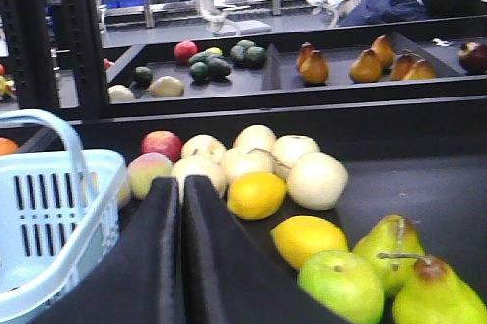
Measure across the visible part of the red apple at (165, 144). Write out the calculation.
True span ≈ 6.8 cm
Edge pixels: (143, 138), (180, 149)
Span in pixels = √((180 - 143)² + (149 - 138)²) = 39 px
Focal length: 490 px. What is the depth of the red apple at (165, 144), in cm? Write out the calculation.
Distance from the camera = focal length · true span / span in pixels = 490 · 6.8 / 39 = 85.4 cm
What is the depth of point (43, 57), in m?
1.035
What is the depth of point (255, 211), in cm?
66.9
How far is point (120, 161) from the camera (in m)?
0.555
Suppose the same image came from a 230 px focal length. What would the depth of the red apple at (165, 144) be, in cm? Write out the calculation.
Distance from the camera = focal length · true span / span in pixels = 230 · 6.8 / 39 = 40.1 cm
